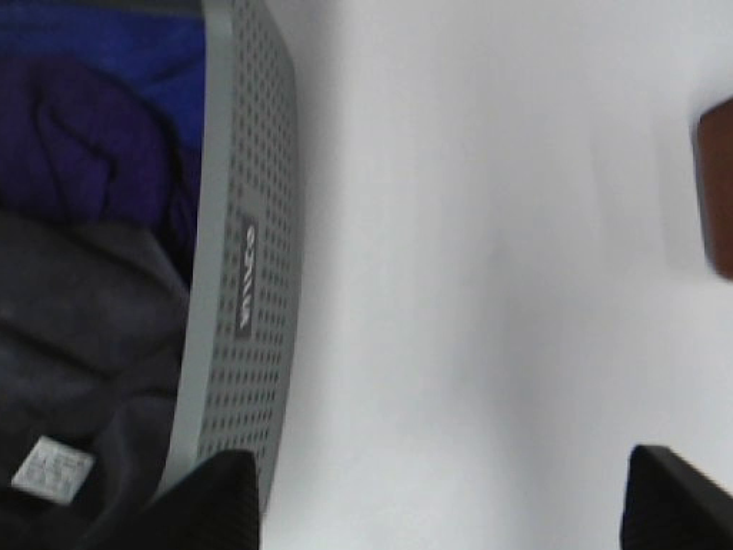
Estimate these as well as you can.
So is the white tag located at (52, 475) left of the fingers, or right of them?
left

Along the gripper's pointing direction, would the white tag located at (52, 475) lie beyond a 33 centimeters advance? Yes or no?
no

